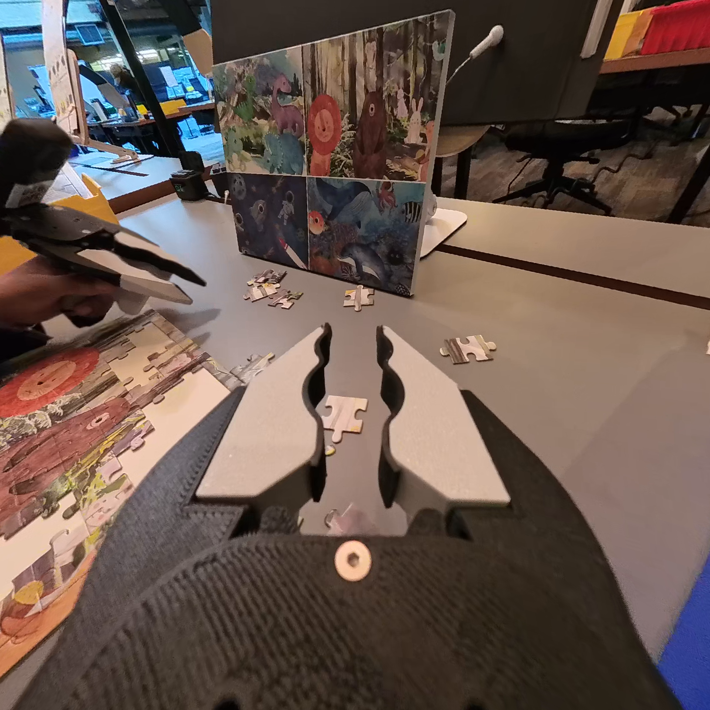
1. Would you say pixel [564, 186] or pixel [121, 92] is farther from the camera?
pixel [121, 92]
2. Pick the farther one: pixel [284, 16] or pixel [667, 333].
pixel [284, 16]
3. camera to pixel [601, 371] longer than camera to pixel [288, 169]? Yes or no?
no
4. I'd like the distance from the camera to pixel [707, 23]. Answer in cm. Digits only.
88.1
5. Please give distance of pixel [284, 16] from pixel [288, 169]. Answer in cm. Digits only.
15.6
